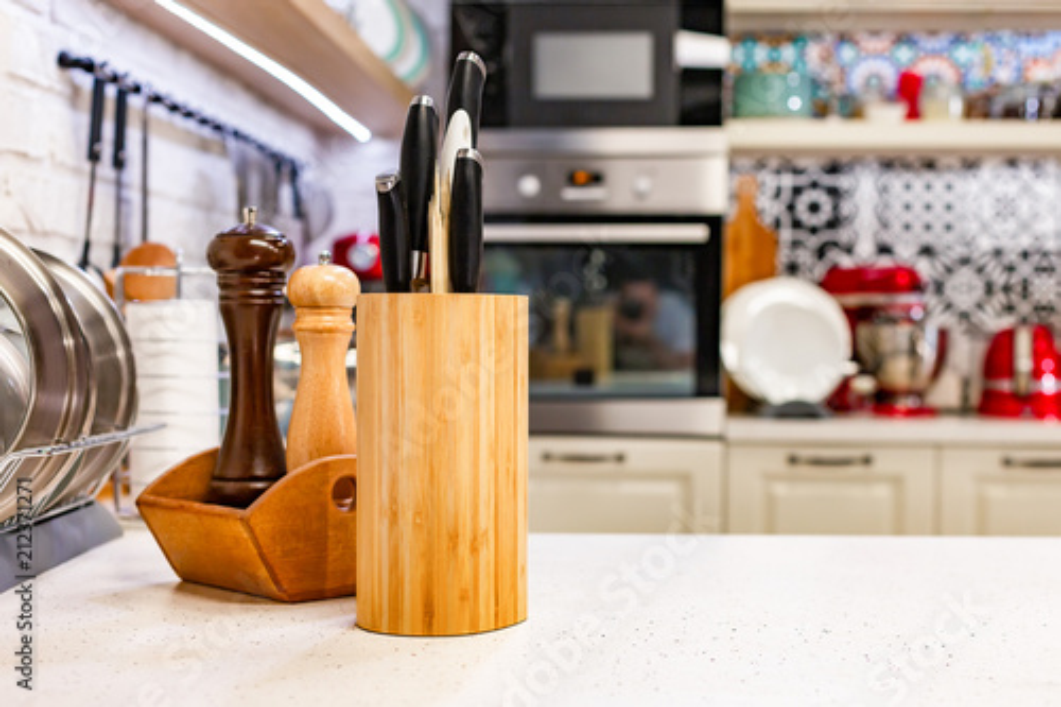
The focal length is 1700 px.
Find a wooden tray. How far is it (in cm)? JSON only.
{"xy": [259, 531], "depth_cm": 130.1}
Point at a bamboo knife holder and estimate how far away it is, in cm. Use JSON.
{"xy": [442, 461], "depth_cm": 122.6}
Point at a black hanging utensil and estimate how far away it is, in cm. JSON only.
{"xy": [94, 160], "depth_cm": 204.0}
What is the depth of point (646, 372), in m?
3.035
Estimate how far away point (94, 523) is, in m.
1.545
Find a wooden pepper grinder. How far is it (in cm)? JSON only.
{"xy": [251, 357], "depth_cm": 135.9}
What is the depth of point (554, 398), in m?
3.024
